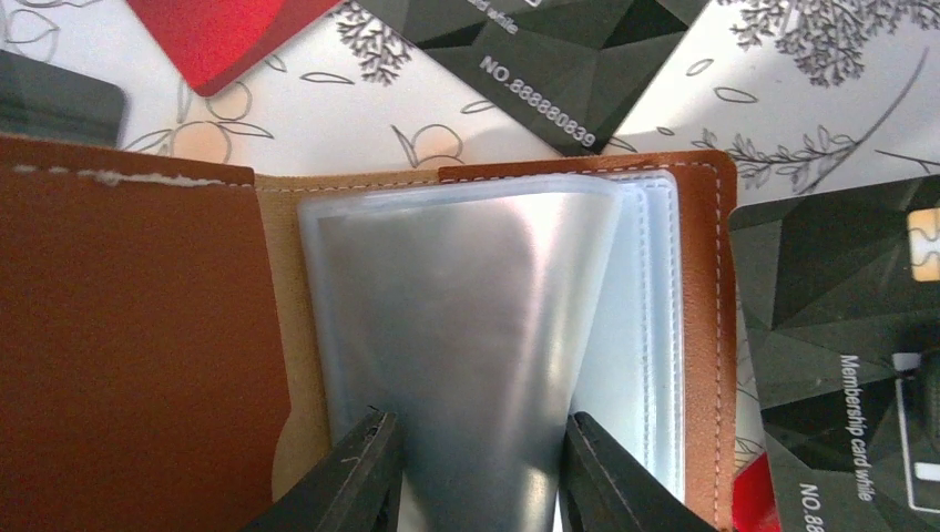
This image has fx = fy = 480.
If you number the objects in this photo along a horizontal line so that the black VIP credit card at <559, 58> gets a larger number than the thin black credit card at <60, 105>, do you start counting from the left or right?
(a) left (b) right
(a) left
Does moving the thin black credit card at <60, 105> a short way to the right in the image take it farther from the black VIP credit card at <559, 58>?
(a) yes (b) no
(b) no
